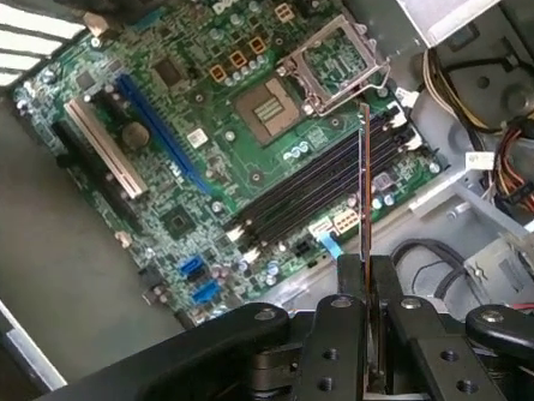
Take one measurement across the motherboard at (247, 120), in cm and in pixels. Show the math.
Actual span ≈ 24.8 cm
Edge pixels: (104, 218), (368, 38)
Apparent span = √((368 - 104)² + (218 - 38)²) = 320 px
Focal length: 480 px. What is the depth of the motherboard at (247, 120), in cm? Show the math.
Distance from the camera = focal length · actual span / apparent span = 480 · 24.8 / 320 = 37.2 cm
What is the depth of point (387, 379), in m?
0.115
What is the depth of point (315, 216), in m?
0.373
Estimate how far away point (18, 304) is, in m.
0.262
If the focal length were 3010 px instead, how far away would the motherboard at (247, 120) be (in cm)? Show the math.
Distance from the camera = focal length · actual span / apparent span = 3010 · 24.8 / 320 = 233.3 cm
